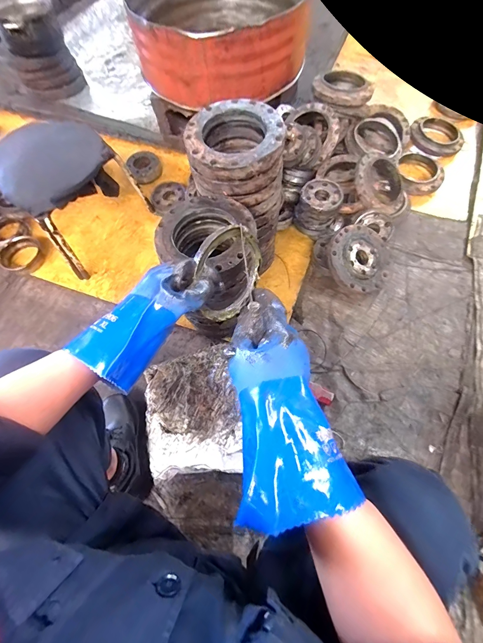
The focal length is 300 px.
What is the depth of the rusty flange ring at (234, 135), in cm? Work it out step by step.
Edge pixels: (183, 139), (284, 139)
True span ≈ 20.5 cm
Span in pixels = 284 − 183 = 101 px
Depth = focal length × true span / span in pixels = 300 × 20.5 / 101 = 60.9 cm
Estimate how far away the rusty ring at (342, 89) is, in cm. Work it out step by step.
Edge pixels: (312, 82), (373, 94)
True span ≈ 19.9 cm
Span in pixels = √((373 − 312)² + (94 − 82)²) = 62 px
Depth = focal length × true span / span in pixels = 300 × 19.9 / 62 = 96.3 cm
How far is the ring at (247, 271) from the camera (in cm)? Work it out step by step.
Edge pixels: (225, 226), (225, 320)
True span ≈ 15.5 cm
Span in pixels = 320 − 226 = 94 px
Depth = focal length × true span / span in pixels = 300 × 15.5 / 94 = 49.5 cm
